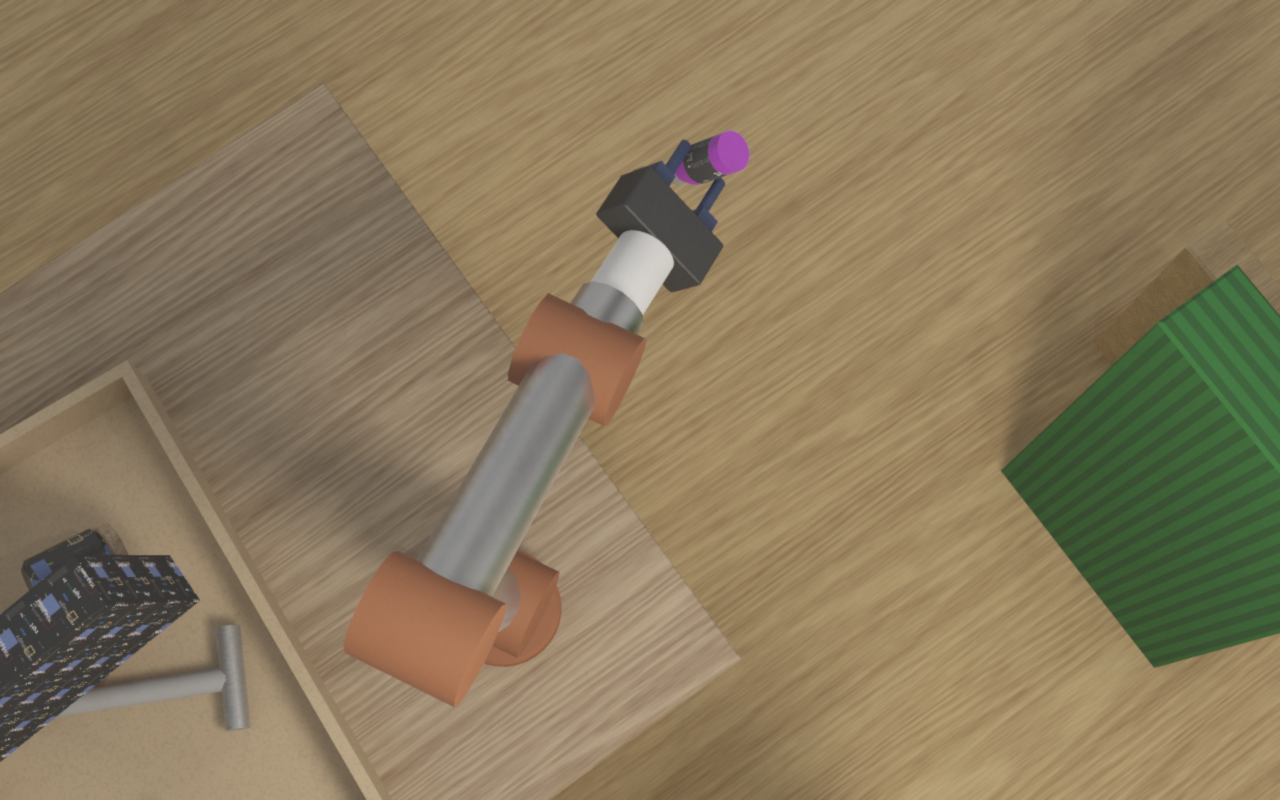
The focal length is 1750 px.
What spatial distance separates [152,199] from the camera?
2.02 meters

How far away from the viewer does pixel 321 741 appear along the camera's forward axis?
1880 millimetres

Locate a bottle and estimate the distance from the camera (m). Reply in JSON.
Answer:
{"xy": [713, 159], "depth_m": 1.788}

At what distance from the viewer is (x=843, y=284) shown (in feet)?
8.64

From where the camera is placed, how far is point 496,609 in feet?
4.76

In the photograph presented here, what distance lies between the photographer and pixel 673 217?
1.76 meters

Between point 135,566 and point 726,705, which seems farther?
point 726,705

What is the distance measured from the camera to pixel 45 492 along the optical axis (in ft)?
6.37

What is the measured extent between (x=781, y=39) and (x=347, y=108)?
0.68 metres

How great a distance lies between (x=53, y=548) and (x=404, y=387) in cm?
41.1

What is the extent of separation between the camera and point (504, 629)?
1.72 metres

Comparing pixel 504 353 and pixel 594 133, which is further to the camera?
pixel 594 133

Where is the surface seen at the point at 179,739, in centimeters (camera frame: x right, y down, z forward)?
(-49.4, 36.4, 188.1)

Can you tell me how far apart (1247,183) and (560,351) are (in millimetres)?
1452

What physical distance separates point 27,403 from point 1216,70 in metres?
1.82

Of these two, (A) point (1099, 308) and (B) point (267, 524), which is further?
(A) point (1099, 308)

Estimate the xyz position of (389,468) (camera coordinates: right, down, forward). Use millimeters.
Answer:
(-279, 76, 1951)

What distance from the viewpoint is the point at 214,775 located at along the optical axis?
6.142 feet
